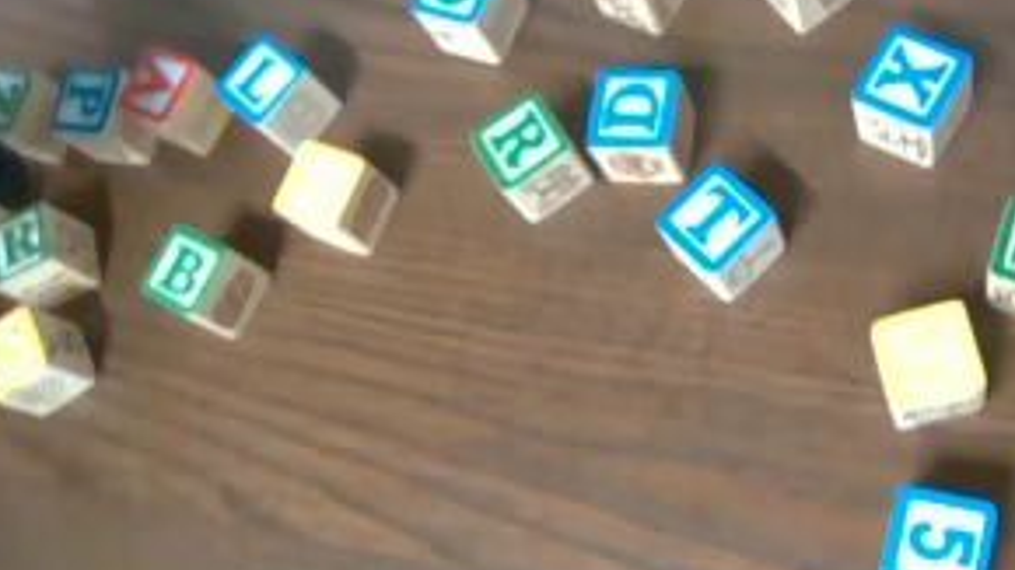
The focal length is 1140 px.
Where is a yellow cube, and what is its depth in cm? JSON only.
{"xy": [922, 337], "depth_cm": 35.5}
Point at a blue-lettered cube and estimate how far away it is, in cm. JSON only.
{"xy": [915, 89], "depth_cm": 37.5}
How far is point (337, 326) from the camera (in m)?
0.45
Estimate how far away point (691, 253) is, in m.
0.38
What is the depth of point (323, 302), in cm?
45.0
